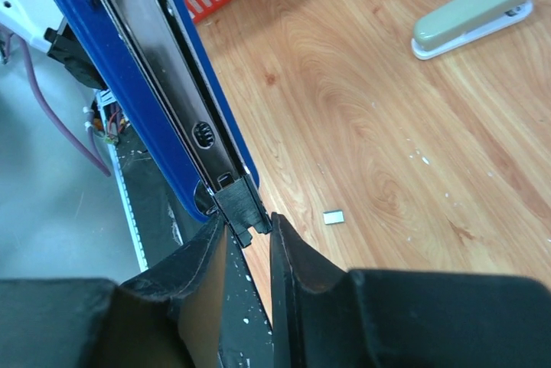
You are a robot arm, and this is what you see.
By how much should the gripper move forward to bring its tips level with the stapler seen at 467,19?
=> Close to 8.8 in.
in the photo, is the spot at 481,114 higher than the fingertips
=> Yes.
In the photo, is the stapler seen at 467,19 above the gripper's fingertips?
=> Yes.
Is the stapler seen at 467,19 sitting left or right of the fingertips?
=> right
